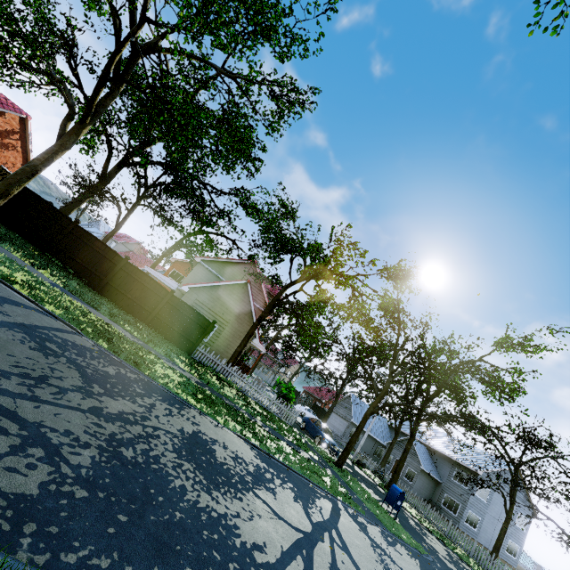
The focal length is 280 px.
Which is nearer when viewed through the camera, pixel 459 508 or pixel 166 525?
pixel 166 525

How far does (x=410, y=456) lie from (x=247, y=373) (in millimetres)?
24570

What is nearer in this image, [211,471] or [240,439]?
[211,471]

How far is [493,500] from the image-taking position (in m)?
31.2

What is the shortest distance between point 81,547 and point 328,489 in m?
9.96

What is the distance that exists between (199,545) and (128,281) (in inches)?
590

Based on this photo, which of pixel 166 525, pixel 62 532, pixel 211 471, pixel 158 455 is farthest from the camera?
pixel 211 471

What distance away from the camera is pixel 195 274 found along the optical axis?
2570 cm

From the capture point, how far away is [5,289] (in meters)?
7.42

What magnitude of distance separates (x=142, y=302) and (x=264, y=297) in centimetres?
1301

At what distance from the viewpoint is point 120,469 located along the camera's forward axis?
12.5 ft

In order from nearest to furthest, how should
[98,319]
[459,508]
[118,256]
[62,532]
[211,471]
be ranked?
1. [62,532]
2. [211,471]
3. [98,319]
4. [118,256]
5. [459,508]

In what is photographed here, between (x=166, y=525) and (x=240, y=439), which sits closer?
(x=166, y=525)

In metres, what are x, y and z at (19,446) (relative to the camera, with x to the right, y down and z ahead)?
(-2.86, 1.74, 3.06)

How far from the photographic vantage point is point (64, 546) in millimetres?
2439

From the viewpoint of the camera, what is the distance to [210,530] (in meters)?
3.90

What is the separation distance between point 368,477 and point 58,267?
2670 cm

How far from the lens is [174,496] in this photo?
4051 millimetres

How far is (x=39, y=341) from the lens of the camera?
19.0 ft

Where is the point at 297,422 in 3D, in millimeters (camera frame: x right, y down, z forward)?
(1243, 13240, 27422)

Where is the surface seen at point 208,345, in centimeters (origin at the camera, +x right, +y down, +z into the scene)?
(-554, 437, 2073)

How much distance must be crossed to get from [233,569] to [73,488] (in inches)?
84.8

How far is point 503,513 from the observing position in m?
31.5
